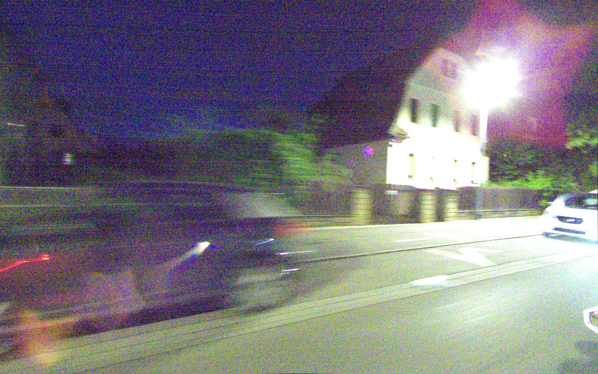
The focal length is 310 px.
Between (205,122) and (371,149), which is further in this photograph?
(371,149)

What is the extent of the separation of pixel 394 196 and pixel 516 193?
31.4 ft

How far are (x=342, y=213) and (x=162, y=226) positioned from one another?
819 centimetres

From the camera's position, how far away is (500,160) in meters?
24.0

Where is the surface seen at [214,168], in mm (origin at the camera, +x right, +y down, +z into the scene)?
(-2349, -538, 8279)

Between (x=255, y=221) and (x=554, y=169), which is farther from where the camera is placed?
(x=554, y=169)

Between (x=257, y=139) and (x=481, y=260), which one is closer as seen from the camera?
(x=481, y=260)

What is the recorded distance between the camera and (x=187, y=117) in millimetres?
8398

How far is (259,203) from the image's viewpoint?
151 inches

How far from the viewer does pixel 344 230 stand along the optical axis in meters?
9.67

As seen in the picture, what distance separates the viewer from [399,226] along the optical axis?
35.4 ft

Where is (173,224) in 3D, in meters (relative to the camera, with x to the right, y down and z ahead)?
(-1.31, 0.35, 3.15)

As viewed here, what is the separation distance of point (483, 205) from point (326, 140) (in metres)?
10.1

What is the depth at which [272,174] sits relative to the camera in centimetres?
896

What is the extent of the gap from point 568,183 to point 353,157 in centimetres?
1414

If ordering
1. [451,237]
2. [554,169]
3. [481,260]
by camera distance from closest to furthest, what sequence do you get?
[481,260]
[451,237]
[554,169]

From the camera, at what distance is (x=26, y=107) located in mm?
16505

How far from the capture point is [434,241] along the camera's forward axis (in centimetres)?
851

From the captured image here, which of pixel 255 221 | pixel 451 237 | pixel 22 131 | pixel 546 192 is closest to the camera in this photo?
pixel 255 221

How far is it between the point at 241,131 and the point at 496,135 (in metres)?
21.9

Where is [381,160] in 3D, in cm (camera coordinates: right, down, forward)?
(443, -152, 1691)

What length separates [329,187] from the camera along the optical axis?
10360mm

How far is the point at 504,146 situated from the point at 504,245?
16.6 m
